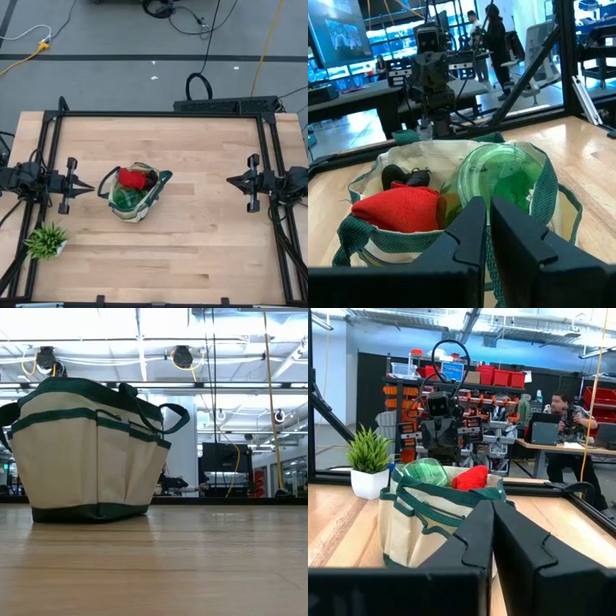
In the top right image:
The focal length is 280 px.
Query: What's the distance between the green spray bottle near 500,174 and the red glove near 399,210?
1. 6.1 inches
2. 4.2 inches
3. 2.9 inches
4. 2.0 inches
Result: 3.
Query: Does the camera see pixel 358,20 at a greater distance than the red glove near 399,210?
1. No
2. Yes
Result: 2.
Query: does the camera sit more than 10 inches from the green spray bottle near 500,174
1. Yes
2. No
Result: 2.
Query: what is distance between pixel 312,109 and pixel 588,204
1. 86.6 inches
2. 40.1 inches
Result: 2.
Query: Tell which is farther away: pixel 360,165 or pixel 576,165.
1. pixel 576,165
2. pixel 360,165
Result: 2.
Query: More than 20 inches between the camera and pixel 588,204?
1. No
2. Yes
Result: 1.
